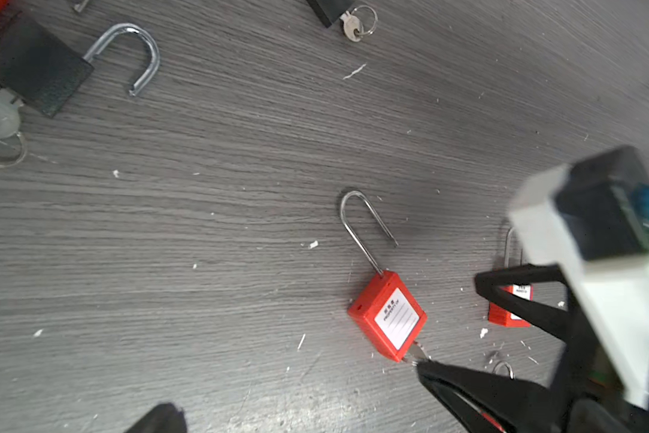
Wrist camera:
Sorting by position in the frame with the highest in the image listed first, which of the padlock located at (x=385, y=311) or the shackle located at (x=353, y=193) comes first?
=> the shackle
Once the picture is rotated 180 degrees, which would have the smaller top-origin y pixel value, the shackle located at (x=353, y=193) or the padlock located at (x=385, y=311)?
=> the padlock
